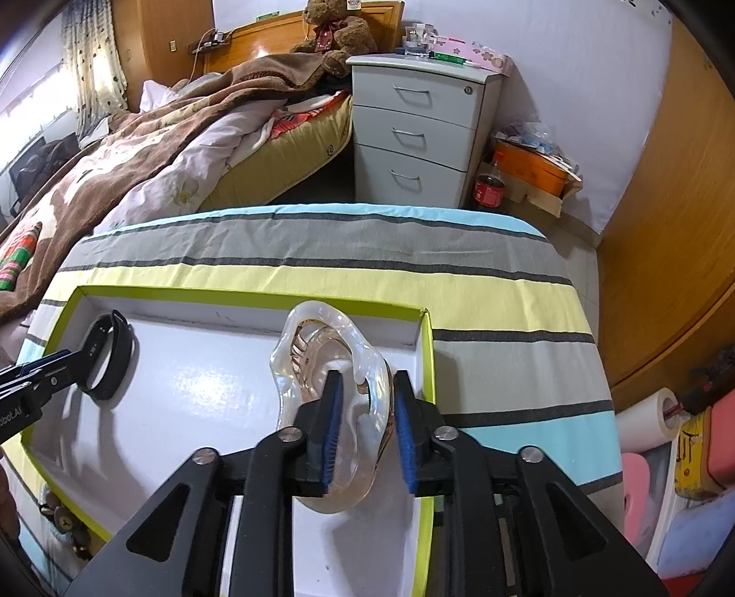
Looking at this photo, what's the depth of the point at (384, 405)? 0.101 metres
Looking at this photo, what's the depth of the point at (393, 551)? 0.092 metres
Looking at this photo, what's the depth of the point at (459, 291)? 0.183 metres
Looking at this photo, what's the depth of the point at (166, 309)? 0.154 metres
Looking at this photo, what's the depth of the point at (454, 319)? 0.170 metres
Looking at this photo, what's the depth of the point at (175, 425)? 0.122 metres
